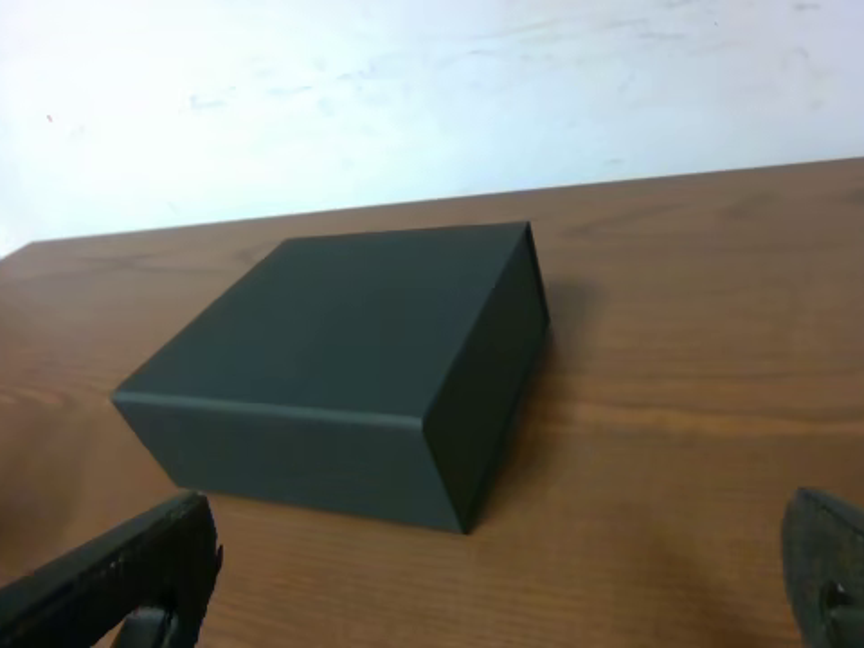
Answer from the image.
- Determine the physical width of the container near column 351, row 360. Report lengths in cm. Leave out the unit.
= 21.7
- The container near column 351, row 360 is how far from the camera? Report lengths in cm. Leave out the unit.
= 29.8
